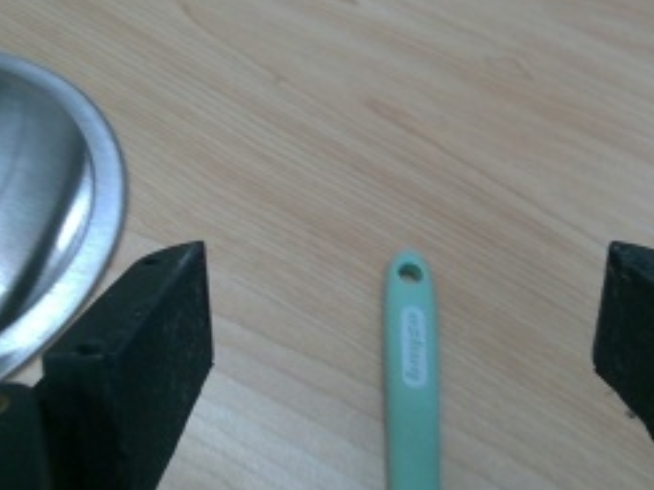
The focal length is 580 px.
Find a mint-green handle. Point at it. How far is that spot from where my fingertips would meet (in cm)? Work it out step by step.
Where the fingertips would meet: pixel (402, 274), depth ≈ 11.2 cm
Mint-green handle: pixel (409, 292), depth ≈ 17.2 cm
Ahead = object depth - fingertip depth = 17.2 - 11.2 = 6.0 cm
Right of the fingertips ≈ 0.7 cm
Down from the fingertips ≈ 0.9 cm
Straight-line distance = √(ahead² + right² + down²) = √(6.0² + 0.7² + 0.9²) = 6.1 cm
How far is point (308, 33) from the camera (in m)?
0.244
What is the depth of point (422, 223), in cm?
19.5
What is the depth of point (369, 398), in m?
0.159
